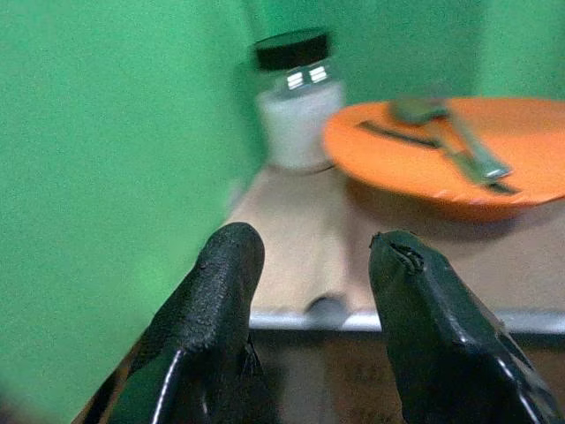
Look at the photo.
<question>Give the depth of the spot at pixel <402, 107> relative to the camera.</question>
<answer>36.5 cm.</answer>
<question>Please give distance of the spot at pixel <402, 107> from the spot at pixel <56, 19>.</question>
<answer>29.7 cm.</answer>
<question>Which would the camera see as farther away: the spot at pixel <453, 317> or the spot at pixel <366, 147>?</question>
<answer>The spot at pixel <366, 147>.</answer>
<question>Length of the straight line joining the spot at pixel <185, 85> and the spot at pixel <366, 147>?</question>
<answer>17.7 cm.</answer>
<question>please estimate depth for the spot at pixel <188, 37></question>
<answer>34.1 cm.</answer>
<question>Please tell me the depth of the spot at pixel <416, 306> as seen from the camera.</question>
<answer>6.9 cm.</answer>
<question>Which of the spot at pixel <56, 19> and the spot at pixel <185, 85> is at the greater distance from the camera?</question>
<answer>The spot at pixel <185, 85>.</answer>
